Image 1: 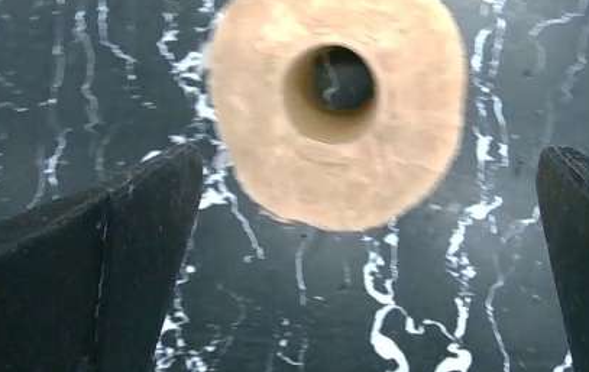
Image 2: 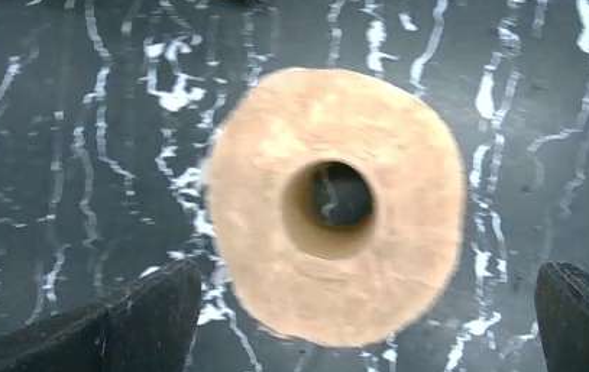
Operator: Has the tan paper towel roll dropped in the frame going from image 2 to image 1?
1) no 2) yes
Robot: 1)
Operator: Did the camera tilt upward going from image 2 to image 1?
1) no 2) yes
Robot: 1)
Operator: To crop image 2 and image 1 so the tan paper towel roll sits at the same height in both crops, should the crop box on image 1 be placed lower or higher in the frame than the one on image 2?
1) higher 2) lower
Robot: 1)
